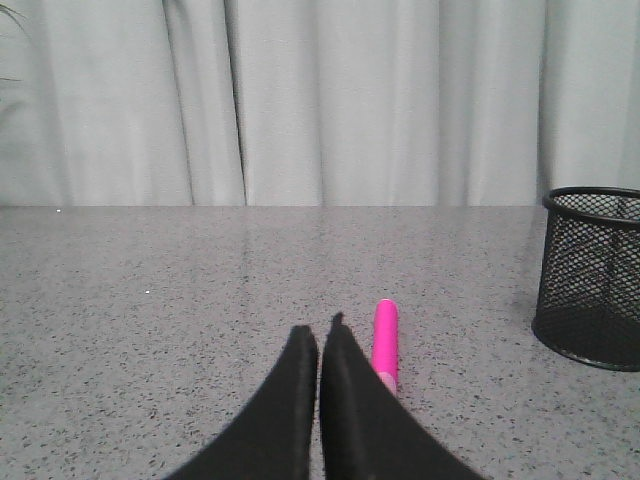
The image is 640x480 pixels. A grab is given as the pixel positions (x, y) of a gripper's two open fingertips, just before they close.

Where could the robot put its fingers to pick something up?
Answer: [[356, 345], [414, 349]]

